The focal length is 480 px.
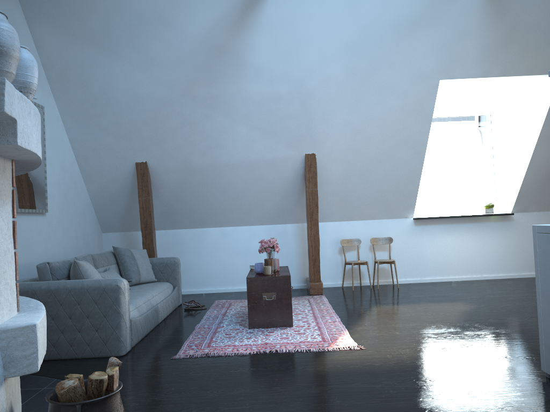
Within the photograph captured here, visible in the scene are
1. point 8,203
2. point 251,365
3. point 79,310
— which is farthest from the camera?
point 79,310

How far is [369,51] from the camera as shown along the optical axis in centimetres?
539

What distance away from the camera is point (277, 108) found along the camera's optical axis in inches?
229

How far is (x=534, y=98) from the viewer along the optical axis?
6.23 metres

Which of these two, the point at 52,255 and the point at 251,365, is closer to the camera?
the point at 251,365

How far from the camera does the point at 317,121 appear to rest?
5.93m

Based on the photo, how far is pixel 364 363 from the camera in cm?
332

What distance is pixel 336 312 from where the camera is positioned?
511 cm

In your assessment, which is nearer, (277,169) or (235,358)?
(235,358)

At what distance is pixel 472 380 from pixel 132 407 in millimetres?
2020

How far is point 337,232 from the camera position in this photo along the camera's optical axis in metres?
6.99

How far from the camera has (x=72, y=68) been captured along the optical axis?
5409mm

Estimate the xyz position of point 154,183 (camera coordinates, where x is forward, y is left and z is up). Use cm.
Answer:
(645, 163, 31)

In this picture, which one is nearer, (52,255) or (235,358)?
(235,358)

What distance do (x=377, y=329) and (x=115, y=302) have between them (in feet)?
7.47

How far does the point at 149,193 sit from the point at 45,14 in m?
2.37

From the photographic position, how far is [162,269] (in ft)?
19.5

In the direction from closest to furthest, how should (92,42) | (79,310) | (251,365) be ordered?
(251,365) → (79,310) → (92,42)

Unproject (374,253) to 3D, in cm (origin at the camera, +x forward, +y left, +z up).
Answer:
(682, -143, -68)

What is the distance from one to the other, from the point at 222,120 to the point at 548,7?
385 centimetres

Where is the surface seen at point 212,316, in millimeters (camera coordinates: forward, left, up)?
(5178, 674, -1206)

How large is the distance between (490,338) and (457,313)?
1013 millimetres

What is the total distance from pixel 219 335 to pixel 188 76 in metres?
2.96
